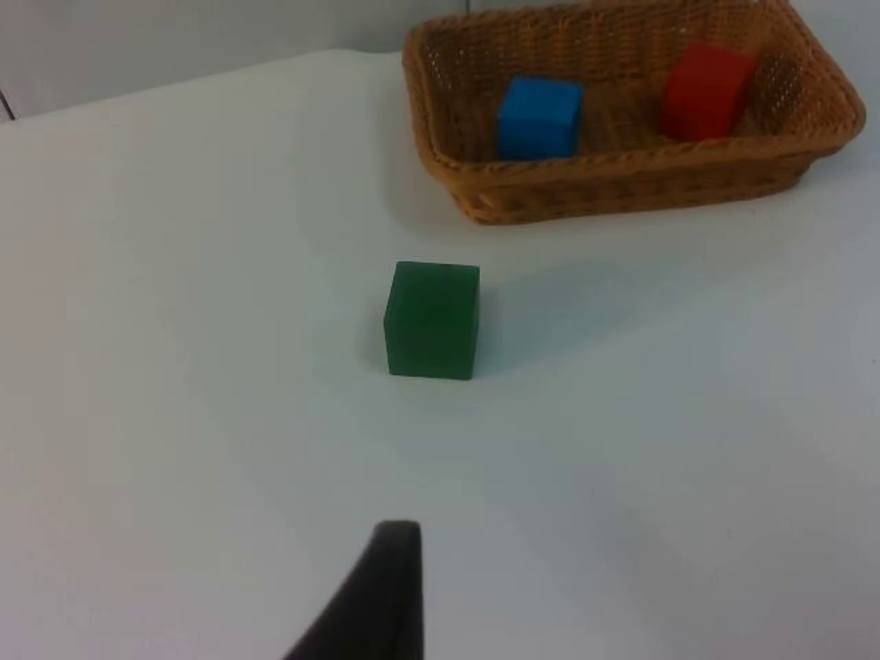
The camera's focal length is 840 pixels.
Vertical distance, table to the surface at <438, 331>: 4 cm
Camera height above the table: 40 cm
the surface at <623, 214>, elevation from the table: 0 cm
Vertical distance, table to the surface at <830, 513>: 0 cm
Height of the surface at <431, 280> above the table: 5 cm
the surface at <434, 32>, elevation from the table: 6 cm
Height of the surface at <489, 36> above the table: 5 cm
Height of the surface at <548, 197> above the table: 3 cm
